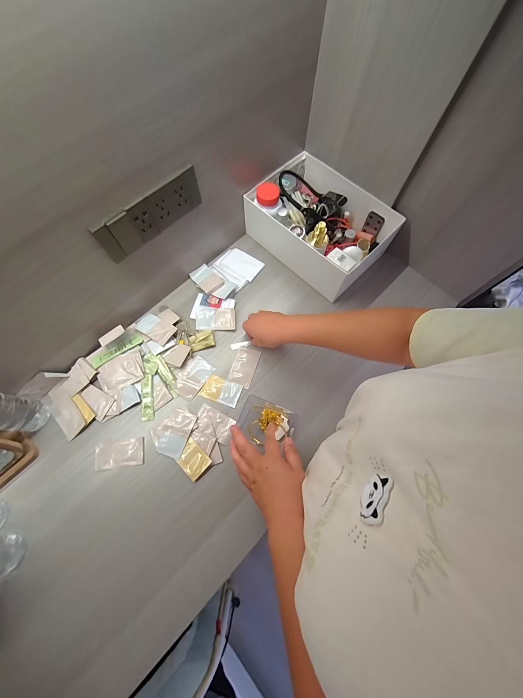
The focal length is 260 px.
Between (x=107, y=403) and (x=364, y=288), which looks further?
(x=364, y=288)

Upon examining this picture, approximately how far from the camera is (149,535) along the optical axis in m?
0.47

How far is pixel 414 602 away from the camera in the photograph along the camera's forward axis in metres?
0.17

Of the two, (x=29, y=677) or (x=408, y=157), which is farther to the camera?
(x=408, y=157)

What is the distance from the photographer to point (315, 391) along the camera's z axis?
1.821ft

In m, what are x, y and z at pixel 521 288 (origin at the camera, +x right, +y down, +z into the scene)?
(0.726, -0.168, 0.735)

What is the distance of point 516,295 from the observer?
738mm

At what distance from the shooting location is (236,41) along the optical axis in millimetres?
385

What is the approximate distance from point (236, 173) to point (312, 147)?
197 millimetres

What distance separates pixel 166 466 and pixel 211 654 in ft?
1.55

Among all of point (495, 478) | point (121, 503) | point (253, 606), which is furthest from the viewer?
point (253, 606)

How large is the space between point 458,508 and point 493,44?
530mm

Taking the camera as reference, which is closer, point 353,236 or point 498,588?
point 498,588

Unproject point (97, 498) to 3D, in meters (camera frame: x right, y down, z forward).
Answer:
(-0.302, 0.275, 0.486)

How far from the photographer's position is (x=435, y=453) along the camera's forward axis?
19.7 centimetres

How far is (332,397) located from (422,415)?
337 mm

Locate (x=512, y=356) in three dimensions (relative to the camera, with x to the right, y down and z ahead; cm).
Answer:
(21.0, 0.6, 22.1)

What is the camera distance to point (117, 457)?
1.649ft

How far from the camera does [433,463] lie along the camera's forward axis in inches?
7.74

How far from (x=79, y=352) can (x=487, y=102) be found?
796mm

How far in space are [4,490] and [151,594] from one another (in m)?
0.33

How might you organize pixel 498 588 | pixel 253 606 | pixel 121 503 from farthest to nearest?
pixel 253 606, pixel 121 503, pixel 498 588

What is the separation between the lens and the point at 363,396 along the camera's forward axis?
308 mm
